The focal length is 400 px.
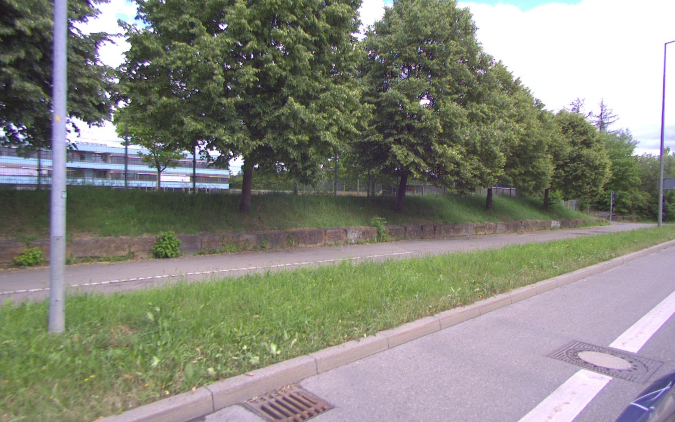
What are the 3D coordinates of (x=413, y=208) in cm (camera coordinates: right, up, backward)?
(408, 11, -2187)

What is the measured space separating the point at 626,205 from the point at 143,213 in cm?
4658

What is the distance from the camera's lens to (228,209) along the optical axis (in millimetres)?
14631

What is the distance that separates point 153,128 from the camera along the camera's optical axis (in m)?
11.3

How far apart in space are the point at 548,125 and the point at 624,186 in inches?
979

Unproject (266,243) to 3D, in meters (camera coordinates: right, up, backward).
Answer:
(-2.40, -1.06, -13.51)

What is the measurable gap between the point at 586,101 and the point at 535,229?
37134 mm

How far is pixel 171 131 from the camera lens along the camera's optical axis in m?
11.2

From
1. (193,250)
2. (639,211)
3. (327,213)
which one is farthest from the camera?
(639,211)

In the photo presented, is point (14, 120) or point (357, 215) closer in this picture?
point (14, 120)

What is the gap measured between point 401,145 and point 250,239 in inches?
300

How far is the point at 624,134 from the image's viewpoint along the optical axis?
46.5m

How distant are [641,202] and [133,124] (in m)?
48.2

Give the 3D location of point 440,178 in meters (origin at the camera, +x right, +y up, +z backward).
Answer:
(4.46, 1.37, -17.78)

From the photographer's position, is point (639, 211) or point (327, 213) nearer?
point (327, 213)

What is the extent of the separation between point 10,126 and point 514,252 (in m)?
12.0

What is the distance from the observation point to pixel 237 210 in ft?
47.8

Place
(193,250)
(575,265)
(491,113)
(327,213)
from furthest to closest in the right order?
(491,113), (327,213), (193,250), (575,265)

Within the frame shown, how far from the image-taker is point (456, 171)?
17702mm

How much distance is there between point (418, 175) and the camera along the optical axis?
16854 mm

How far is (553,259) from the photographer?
30.6 feet

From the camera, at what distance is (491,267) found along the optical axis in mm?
8377

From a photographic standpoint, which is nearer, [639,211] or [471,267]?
[471,267]
